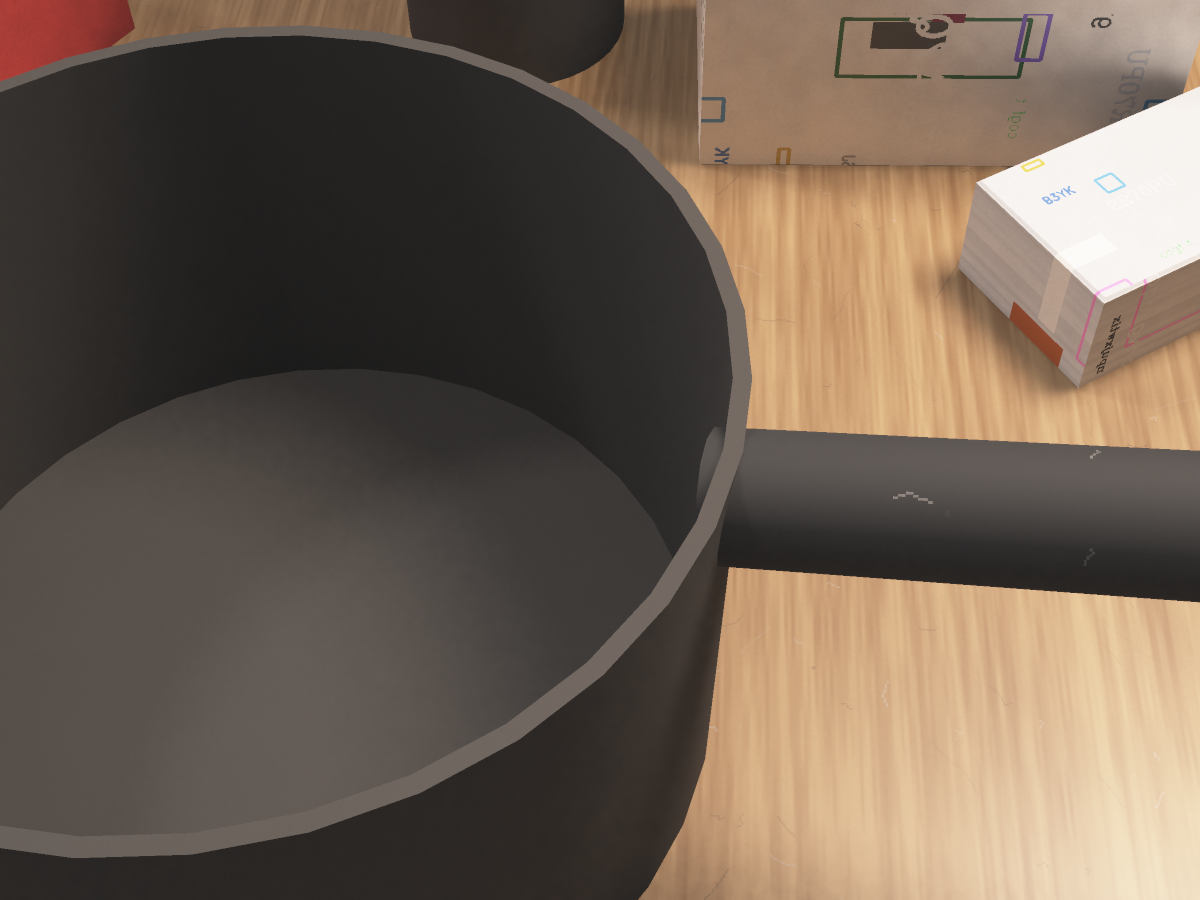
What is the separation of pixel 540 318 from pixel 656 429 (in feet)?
0.12

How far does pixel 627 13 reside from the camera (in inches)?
18.80

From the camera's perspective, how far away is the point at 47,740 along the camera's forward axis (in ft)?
1.08

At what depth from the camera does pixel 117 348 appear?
1.199ft

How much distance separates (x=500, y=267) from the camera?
350 mm

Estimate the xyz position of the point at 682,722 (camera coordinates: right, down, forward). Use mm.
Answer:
(14, 45, 281)

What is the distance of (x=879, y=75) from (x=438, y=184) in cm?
12.9

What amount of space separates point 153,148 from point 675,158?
0.15 meters

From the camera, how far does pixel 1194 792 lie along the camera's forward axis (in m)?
0.32

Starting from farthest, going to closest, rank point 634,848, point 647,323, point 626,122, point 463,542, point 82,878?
1. point 626,122
2. point 463,542
3. point 647,323
4. point 634,848
5. point 82,878

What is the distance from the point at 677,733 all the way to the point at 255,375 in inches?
6.07

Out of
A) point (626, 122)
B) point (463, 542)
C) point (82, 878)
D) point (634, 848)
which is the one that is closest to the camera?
point (82, 878)

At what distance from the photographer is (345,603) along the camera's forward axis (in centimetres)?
34.8

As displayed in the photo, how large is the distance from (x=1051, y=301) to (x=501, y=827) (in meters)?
0.20

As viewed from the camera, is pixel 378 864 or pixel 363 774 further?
pixel 363 774

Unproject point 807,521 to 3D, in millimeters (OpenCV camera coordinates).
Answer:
(30, 10, 250)

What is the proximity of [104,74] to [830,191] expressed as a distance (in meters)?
0.19

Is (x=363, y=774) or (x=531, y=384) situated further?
(x=531, y=384)

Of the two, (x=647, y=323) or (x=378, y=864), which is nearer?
(x=378, y=864)

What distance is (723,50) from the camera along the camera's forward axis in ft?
1.34

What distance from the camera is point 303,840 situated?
218 mm

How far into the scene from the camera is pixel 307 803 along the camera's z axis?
320 mm

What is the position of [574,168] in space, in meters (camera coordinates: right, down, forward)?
(-0.005, -0.052, 0.316)
